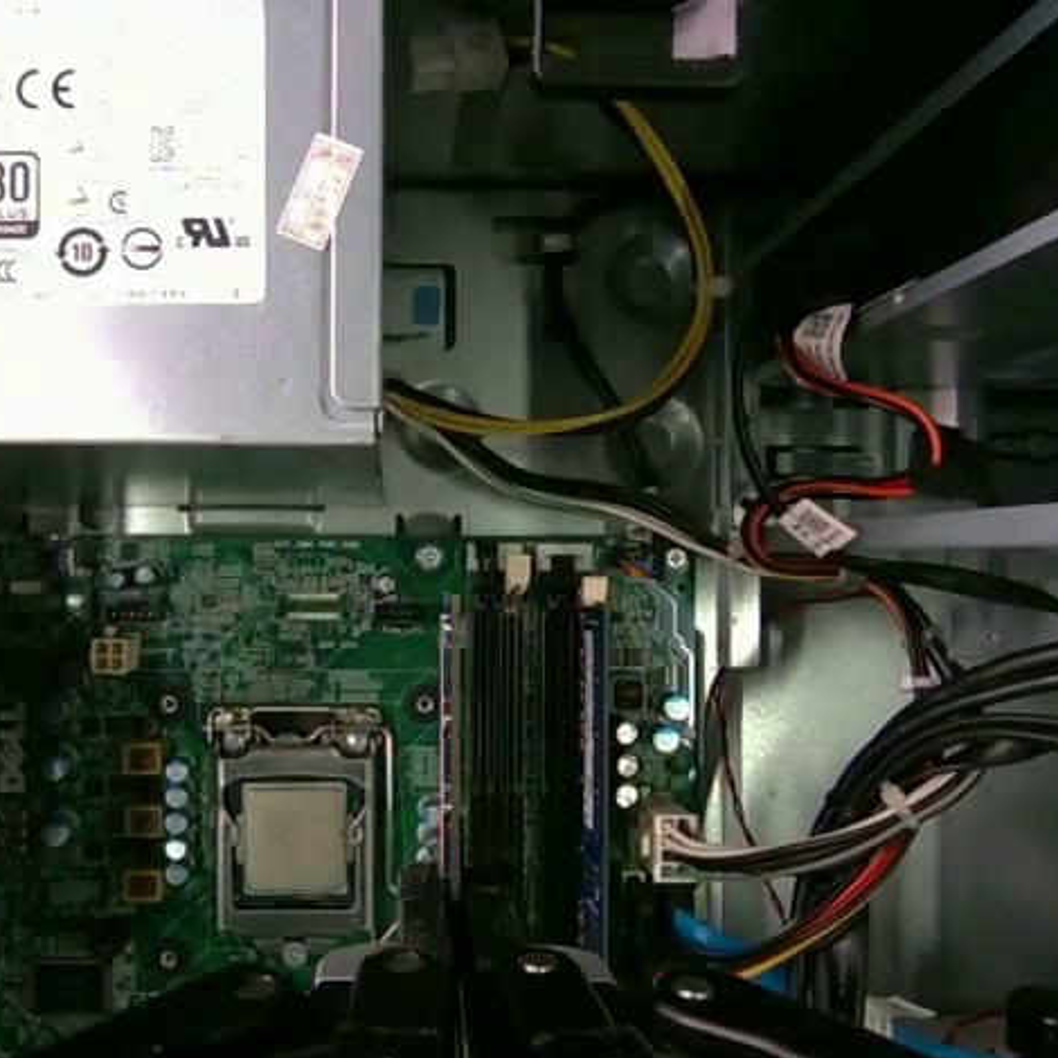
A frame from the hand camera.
<question>In a left-right mirrored copy of this photo, which side shows the CPU socket at 302,809, right or left?</question>
<answer>Right.</answer>
<question>Which half of the photo should I crop off to remove the CPU socket at 302,809, right or left?</question>
<answer>Left.</answer>
